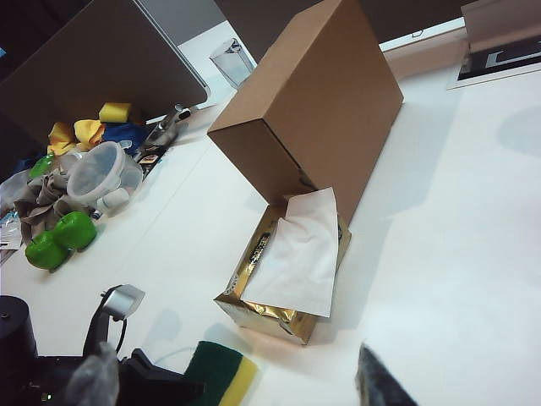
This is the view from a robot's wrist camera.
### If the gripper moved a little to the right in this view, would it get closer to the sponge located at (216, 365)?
no

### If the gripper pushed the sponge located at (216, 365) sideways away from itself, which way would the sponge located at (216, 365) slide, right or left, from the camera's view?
left

